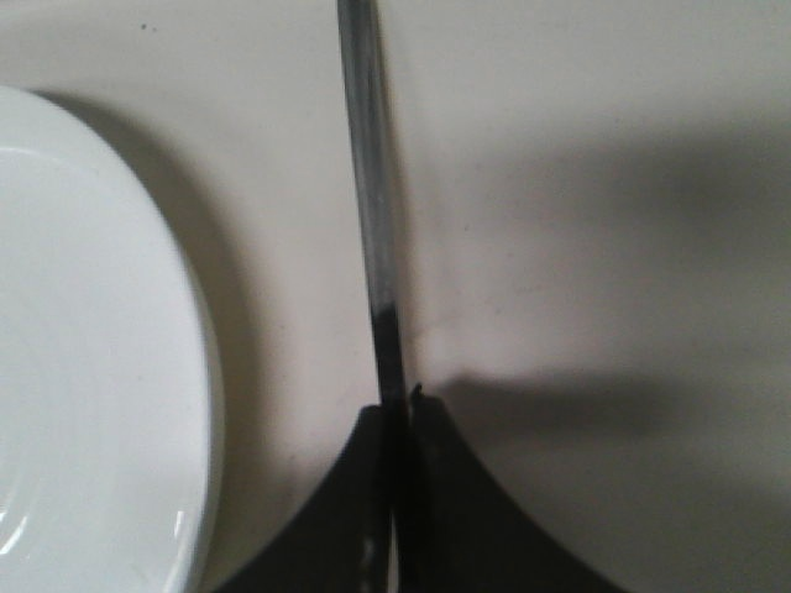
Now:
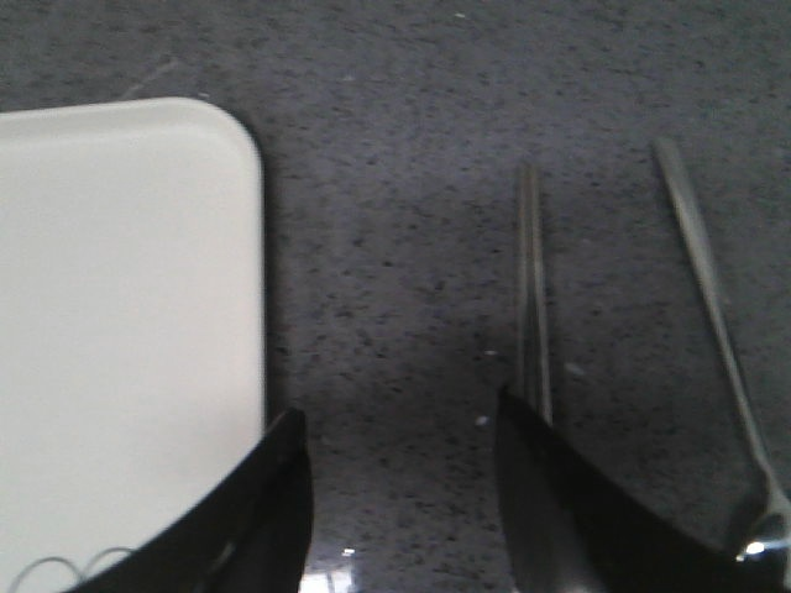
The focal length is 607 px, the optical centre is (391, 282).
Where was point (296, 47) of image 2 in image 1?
out of view
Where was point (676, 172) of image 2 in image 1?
out of view
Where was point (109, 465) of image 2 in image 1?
out of view
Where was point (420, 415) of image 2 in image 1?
out of view
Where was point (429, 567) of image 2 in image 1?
out of view
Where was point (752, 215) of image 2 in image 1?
out of view
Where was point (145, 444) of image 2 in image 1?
out of view
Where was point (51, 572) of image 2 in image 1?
out of view
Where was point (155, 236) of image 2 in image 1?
out of view
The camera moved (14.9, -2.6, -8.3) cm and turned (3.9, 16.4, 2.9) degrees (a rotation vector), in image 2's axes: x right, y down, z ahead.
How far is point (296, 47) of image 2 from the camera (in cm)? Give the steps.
Same point in image 1: out of view, so can't triangulate
Depth by eye ≈ 24.9 cm
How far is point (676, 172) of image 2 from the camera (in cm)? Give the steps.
Same point in image 1: out of view, so can't triangulate
Depth by eye ≈ 23.7 cm
